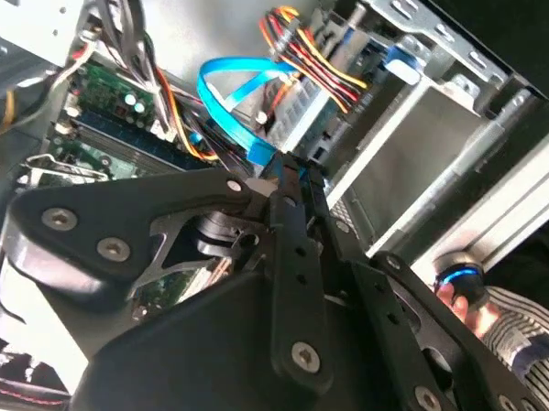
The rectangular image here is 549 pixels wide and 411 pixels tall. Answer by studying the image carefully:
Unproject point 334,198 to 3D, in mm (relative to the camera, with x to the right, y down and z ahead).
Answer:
(35, -4, 217)

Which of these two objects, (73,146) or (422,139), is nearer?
(422,139)

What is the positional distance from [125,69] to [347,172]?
0.216 meters

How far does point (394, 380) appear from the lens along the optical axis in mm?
68

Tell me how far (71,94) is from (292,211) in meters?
0.274

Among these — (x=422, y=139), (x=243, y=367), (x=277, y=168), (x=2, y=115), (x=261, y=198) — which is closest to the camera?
(x=243, y=367)

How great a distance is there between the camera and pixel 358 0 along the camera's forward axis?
14.7cm

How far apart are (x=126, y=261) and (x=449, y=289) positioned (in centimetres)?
46.2

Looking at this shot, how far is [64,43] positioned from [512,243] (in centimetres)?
52.4

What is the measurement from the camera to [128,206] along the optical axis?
0.083m

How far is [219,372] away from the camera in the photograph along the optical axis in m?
0.062

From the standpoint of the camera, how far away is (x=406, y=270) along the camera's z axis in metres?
0.117

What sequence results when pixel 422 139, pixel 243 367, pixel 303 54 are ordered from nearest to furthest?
1. pixel 243 367
2. pixel 303 54
3. pixel 422 139

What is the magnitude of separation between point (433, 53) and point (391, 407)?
16.3 cm

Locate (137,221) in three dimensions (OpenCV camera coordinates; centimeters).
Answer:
(-3.0, 0.4, 8.0)

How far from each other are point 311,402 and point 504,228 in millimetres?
484

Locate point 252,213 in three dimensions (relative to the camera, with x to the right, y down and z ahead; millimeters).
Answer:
(-7, 3, 116)

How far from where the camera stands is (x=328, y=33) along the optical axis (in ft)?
0.767

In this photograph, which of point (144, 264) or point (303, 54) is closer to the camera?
point (144, 264)

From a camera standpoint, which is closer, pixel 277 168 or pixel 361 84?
pixel 277 168

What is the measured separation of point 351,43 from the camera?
0.627 ft

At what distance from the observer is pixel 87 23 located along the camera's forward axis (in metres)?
0.247

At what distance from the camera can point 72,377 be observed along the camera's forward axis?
6.4 cm
